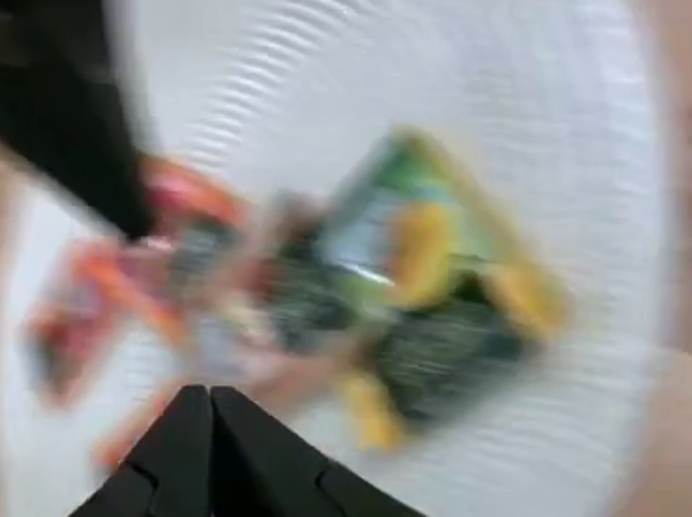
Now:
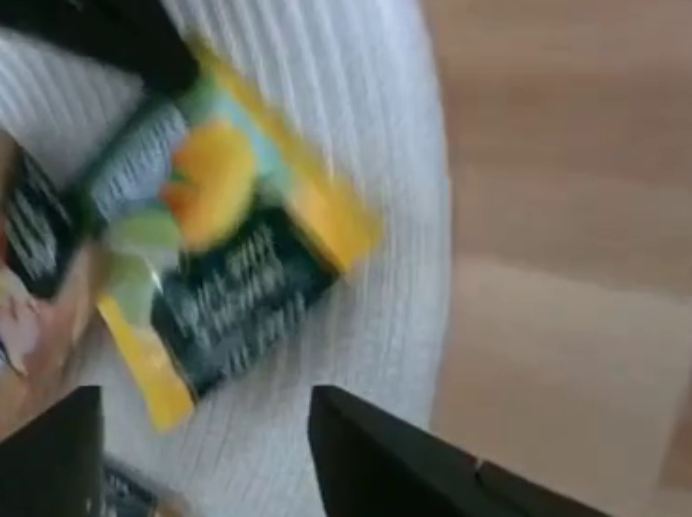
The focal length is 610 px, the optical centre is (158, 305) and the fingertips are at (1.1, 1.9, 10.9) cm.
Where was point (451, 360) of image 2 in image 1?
[652, 446]
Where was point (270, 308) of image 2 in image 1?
[475, 367]
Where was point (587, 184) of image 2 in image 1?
out of view
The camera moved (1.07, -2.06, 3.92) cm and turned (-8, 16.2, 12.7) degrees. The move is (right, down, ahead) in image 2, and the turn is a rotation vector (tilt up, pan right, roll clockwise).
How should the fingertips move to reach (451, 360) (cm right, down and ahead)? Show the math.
Same point in image 1: (652, 446)
Lens distortion: small
Without the rotation = (652, 446) rotated by (8, -16.2, -12.7) degrees = (418, 268)
Disparity in y = 268 - 360 = -92 px
Pixels from centre = 268 - 305 = -37 px
Depth = (focal length * move down - pixels from centre * move ahead) / disparity = (610 * (-2.06) - (-37) * 3.92) / (-92) = (-1256.6 - (-145.04)) / (-92) = -1111.56 / (-92) = 12.1 cm
Right of the camera = (x - centre x) * depth / focal length = (451 - 158) * 12.1 / 610 = 5.8 cm
Down from the camera = (y - centre y) * depth / focal length = (360 - 305) * 12.1 / 610 = 1.1 cm
From the fingertips = (right, down, depth) - fingertips = (5.8, 1.1, 12.1) - (1.1, 1.9, 10.9) = (4.7, -0.8, 1.2) cm
Between the fingers? maybe
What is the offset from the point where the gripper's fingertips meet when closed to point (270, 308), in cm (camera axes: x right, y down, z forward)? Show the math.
Same point in image 1: (475, 367)
Lens distortion: small
Without the rotation = (475, 367) rotated by (8, -16.2, -12.7) degrees = (277, 233)
Disparity in y = 233 - 308 = -75 px
Pixels from centre = 233 - 305 = -72 px
Depth = (focal length * move down - pixels from centre * move ahead) / disparity = (610 * (-2.06) - (-72) * 3.92) / (-75) = (-1256.6 - (-282.24)) / (-75) = -974.36 / (-75) = 13.0 cm
Right of the camera = (x - centre x) * depth / focal length = (270 - 158) * 13.0 / 610 = 2.4 cm
Down from the camera = (y - centre y) * depth / focal length = (308 - 305) * 13.0 / 610 = 0.1 cm
From the fingertips = (right, down, depth) - fingertips = (2.4, 0.1, 13.0) - (1.1, 1.9, 10.9) = (1.3, -1.8, 2.1) cm
Between the fingers? no
